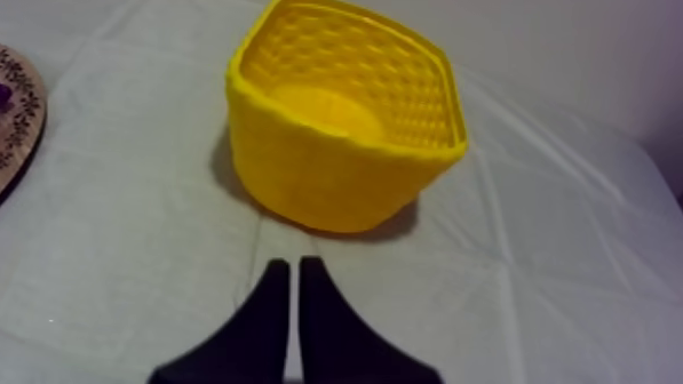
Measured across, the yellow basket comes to 16 cm.
